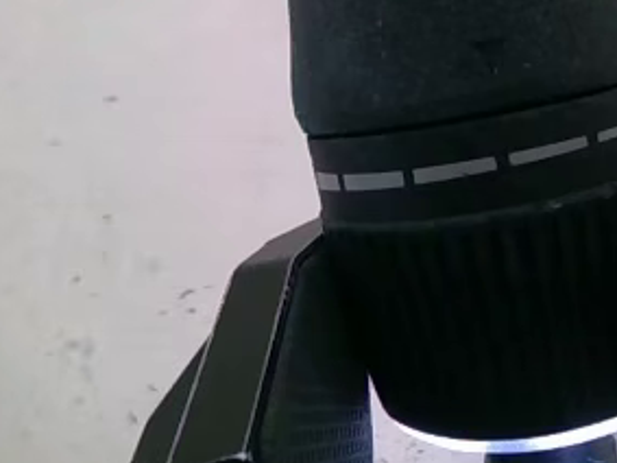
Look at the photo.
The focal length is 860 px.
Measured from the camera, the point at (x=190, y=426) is 7 centimeters away.
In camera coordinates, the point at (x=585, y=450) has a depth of 9 centimeters.
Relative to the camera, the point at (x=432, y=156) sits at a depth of 8 centimeters.
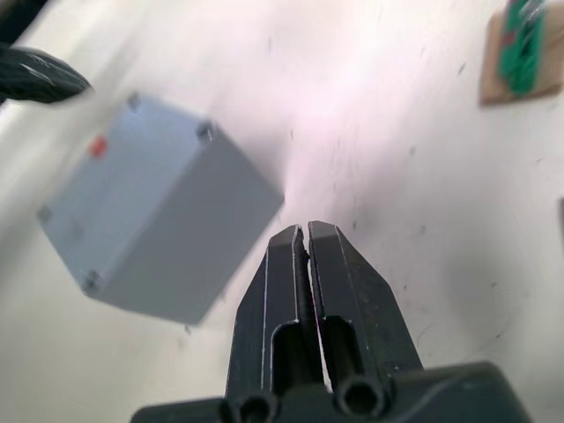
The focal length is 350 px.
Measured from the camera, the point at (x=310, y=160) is 16 centimeters away.
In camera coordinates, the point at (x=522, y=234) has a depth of 12 centimeters.
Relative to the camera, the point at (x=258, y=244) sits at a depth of 16 centimeters.
